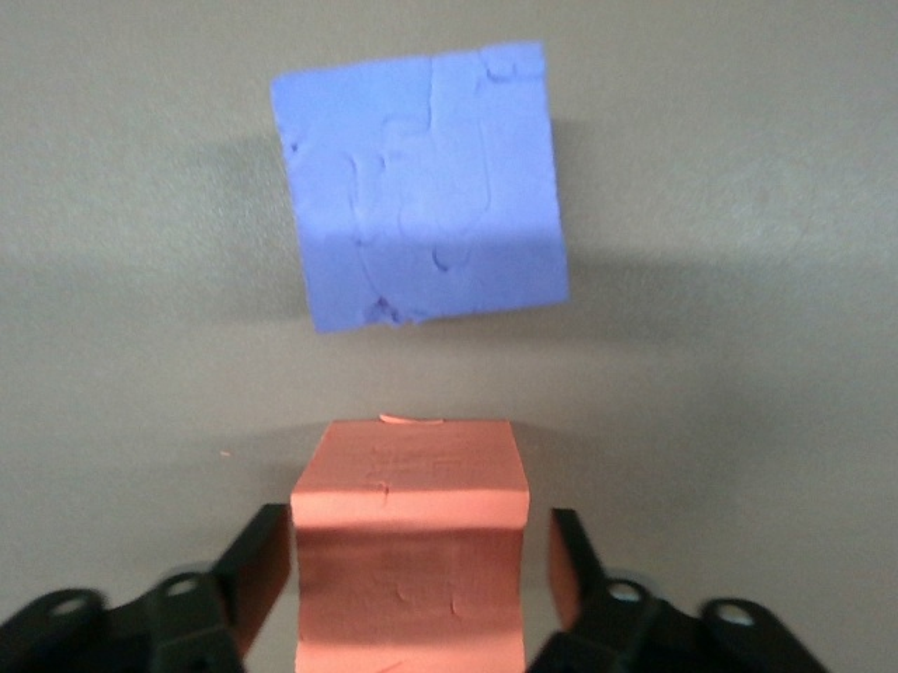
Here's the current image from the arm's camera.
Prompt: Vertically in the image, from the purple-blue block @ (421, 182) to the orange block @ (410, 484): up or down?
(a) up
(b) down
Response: b

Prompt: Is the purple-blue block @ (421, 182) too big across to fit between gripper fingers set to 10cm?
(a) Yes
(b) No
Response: b

